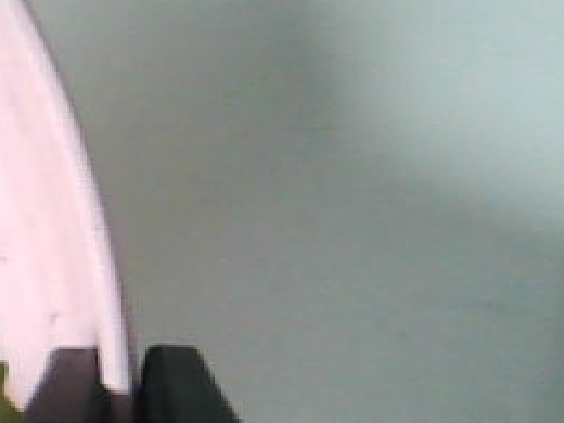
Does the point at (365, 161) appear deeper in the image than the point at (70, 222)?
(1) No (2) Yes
(2) Yes

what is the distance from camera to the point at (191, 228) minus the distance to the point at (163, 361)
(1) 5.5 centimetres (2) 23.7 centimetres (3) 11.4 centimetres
(3) 11.4 centimetres

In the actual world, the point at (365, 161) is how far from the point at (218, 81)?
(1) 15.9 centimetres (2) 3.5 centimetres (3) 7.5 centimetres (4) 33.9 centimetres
(2) 3.5 centimetres

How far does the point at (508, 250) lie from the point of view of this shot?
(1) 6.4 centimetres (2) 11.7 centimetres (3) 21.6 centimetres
(3) 21.6 centimetres

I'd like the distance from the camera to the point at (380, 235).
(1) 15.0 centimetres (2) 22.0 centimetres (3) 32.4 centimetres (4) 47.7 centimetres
(2) 22.0 centimetres

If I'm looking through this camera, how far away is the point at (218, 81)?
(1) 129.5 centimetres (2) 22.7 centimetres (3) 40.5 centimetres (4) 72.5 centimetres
(2) 22.7 centimetres

